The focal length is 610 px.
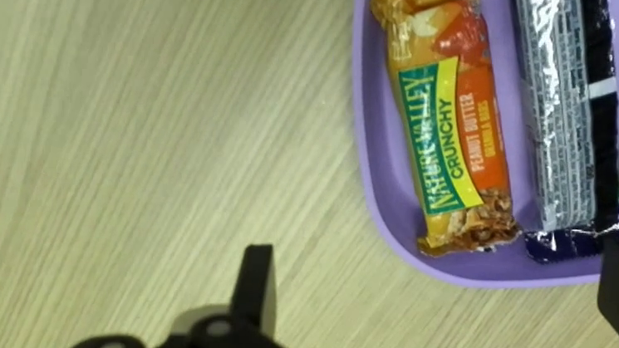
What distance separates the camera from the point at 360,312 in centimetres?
32.0

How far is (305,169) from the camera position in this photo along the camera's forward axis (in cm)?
28.9

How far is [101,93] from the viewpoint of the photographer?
0.899 feet

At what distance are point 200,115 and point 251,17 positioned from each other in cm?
5.0

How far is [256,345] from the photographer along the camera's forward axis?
4.13 inches

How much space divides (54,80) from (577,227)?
0.246 metres

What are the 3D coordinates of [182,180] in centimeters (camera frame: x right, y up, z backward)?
(-6.0, -0.3, -29.0)

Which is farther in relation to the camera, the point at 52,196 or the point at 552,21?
the point at 52,196

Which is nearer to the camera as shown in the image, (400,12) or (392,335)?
(400,12)

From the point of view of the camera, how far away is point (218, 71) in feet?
0.890

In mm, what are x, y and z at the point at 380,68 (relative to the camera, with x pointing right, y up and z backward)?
(31, 46, -265)

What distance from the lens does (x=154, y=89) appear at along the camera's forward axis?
27.4cm

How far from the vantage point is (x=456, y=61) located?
247mm

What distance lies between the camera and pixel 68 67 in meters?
0.270

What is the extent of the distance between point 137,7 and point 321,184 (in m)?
0.113

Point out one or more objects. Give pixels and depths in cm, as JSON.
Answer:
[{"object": "orange-yellow granola bar", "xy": [453, 120], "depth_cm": 25.7}, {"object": "silver label", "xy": [556, 87], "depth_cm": 25.1}]

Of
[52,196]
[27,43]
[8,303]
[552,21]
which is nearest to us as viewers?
[552,21]

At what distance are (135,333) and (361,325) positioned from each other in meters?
0.120
